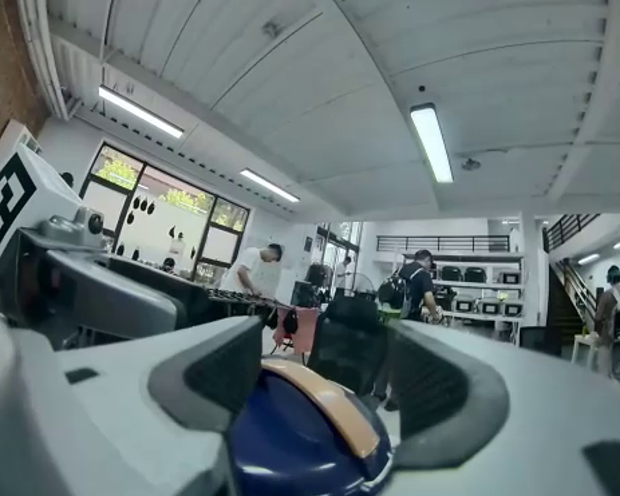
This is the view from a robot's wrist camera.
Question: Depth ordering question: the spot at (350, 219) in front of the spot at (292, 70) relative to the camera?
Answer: No.

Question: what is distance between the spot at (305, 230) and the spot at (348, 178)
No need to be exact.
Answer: Roughly 2.8 m.

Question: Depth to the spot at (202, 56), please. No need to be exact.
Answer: Roughly 1.2 m.

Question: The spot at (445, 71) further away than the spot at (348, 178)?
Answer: No.

